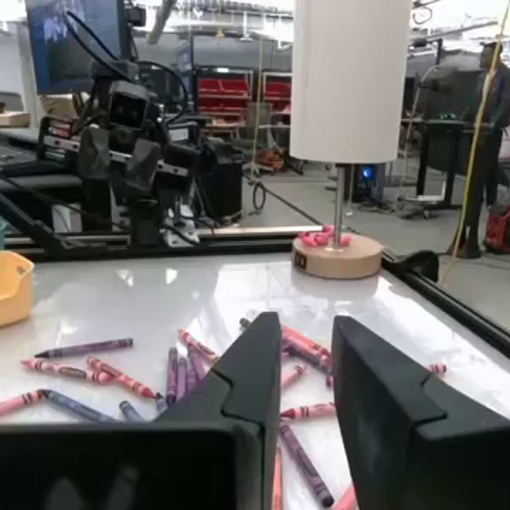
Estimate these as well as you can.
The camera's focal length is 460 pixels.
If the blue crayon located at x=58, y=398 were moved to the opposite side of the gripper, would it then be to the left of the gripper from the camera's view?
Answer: no
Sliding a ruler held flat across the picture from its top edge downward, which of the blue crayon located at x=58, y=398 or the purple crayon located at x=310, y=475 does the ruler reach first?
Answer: the blue crayon
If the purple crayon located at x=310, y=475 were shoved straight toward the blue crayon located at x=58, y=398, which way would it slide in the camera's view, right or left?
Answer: left
